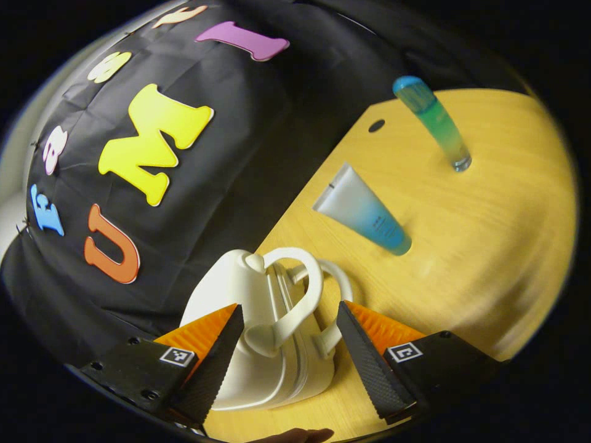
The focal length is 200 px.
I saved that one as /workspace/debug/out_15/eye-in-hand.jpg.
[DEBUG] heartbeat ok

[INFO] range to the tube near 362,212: 6.0 inches
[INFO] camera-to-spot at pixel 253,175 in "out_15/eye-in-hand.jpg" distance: 20.0 inches
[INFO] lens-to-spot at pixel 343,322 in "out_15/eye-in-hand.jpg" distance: 4.6 inches
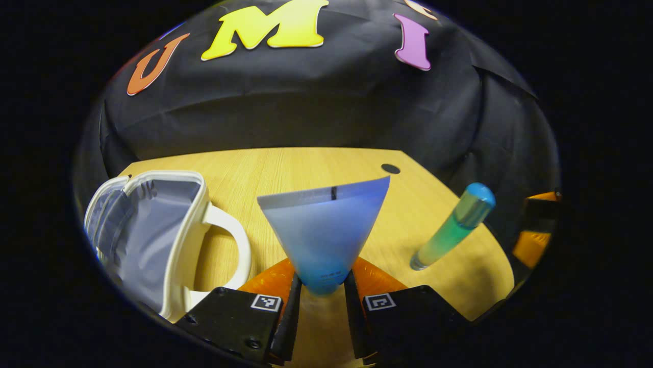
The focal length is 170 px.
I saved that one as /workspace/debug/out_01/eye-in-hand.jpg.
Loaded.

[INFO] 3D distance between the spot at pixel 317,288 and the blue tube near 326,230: 3.1 inches
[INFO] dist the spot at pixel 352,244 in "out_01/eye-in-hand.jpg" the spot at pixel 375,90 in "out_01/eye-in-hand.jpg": 18.2 inches
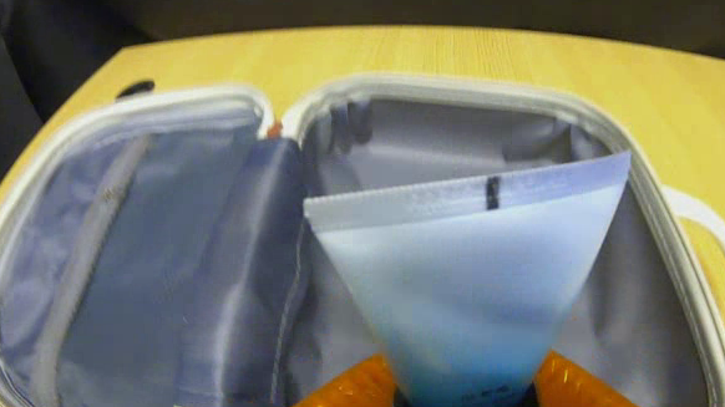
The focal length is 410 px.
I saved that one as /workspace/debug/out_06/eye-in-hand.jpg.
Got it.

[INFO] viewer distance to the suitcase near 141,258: 7.5 inches
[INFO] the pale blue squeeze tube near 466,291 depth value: 2.5 inches
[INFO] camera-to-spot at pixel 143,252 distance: 7.6 inches
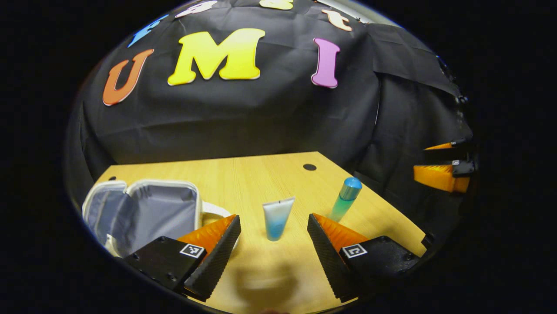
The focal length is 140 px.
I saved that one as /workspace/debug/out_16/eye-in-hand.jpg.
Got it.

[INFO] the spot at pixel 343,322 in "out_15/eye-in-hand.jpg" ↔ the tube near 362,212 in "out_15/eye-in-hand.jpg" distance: 3.8 inches
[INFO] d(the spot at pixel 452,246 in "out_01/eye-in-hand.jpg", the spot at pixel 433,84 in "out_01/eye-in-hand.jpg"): 21.8 inches
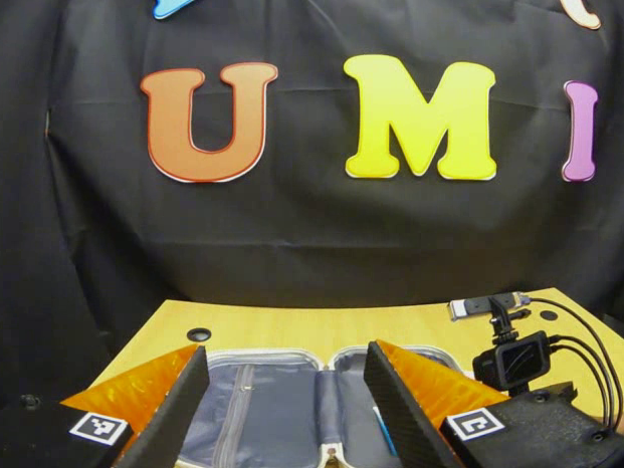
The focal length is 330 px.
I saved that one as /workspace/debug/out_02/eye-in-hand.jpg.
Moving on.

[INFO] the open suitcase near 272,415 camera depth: 13.8 inches
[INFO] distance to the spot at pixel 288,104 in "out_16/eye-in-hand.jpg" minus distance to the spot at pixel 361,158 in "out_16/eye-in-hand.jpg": -9.4 inches
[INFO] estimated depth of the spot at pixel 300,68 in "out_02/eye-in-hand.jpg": 22.4 inches
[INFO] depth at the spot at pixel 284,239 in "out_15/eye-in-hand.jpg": 18.6 inches
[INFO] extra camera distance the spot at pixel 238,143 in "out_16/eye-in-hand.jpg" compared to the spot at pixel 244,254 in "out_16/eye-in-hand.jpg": 12.8 inches
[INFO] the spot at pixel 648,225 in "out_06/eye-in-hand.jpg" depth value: 6.2 inches
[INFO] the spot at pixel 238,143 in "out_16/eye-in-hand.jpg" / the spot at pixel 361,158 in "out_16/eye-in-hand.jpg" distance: 27.7 inches
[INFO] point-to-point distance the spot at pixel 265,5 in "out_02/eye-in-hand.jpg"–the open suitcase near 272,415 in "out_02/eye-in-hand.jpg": 33.6 inches
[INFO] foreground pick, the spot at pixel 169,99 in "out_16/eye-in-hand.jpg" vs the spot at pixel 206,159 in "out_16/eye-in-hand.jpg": the spot at pixel 169,99 in "out_16/eye-in-hand.jpg"
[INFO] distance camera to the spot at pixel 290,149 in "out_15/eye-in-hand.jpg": 19.8 inches
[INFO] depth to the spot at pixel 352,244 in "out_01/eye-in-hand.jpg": 2.9 inches
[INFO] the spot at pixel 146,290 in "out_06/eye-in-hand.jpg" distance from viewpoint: 7.0 inches
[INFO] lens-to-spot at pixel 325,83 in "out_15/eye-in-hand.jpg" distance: 17.2 inches
